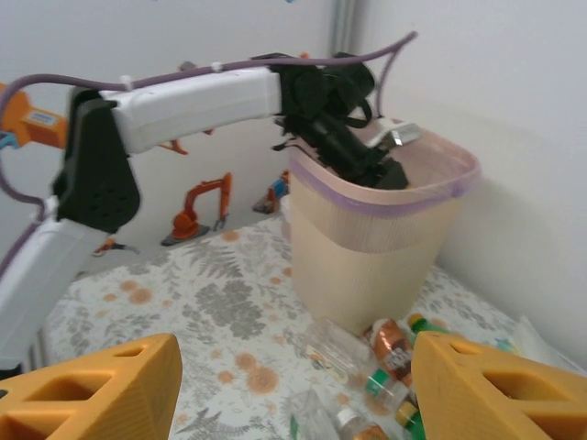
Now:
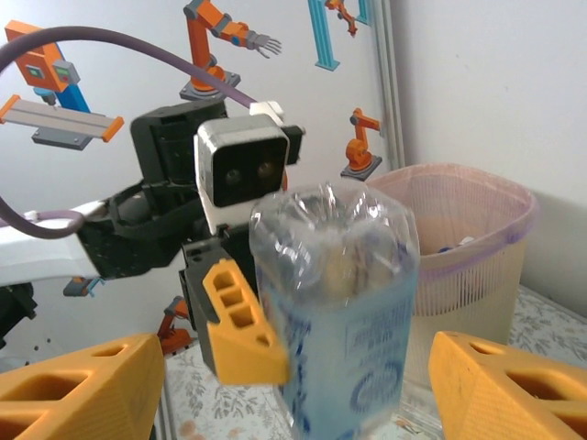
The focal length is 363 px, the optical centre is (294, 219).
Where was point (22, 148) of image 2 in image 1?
out of view
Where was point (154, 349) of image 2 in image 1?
on the gripper
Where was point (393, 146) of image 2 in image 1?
hidden
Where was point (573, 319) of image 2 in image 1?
[461, 286]
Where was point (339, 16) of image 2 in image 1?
out of view
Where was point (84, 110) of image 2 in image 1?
out of view
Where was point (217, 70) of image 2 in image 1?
out of view
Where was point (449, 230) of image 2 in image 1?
hidden
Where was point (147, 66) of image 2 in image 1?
out of view
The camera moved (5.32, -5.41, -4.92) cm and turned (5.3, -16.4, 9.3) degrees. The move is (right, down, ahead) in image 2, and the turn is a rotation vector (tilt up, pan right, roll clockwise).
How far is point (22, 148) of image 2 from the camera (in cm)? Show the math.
Match in image 1: out of view, so can't triangulate
Estimated depth ~ 61.9 cm
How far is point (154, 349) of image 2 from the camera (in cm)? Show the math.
Match in image 1: it moves with the camera, so can't triangulate
Estimated depth ~ 8.9 cm
